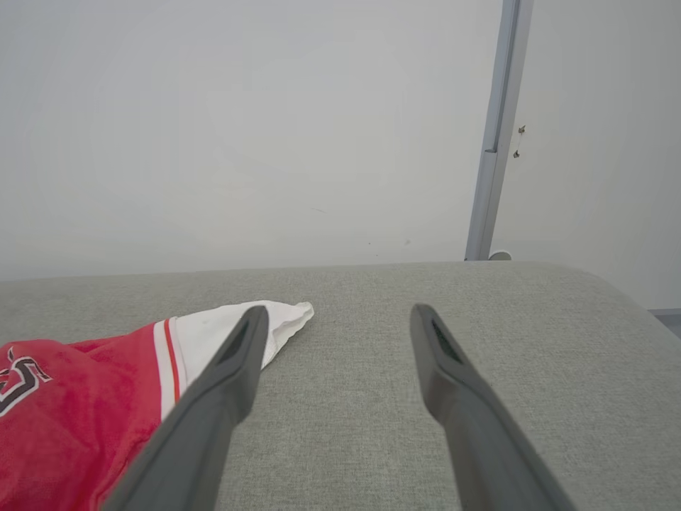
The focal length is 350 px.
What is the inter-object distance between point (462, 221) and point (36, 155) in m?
0.670

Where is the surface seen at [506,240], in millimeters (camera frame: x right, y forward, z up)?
(323, 690, 28)

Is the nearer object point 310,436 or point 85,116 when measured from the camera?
point 310,436

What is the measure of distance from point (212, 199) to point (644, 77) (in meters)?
0.716

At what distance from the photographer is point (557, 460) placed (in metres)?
0.215

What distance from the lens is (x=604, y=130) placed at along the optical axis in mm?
592

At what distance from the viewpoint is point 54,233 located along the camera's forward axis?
0.563 m

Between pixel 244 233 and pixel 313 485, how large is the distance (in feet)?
1.433

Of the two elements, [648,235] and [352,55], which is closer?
[352,55]

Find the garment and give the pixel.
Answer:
(56, 397)

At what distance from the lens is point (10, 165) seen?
1.653 ft

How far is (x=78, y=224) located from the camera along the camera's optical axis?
1.831 ft

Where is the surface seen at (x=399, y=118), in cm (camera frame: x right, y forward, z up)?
(8.4, 50.8, 19.8)

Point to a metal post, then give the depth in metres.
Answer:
[495,142], 0.593 metres

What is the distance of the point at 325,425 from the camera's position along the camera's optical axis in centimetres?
23.8

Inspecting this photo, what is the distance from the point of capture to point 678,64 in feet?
1.788

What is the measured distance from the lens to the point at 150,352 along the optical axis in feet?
0.879

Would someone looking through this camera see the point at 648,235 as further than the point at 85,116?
Yes

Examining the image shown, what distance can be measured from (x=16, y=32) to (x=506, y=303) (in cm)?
68.3
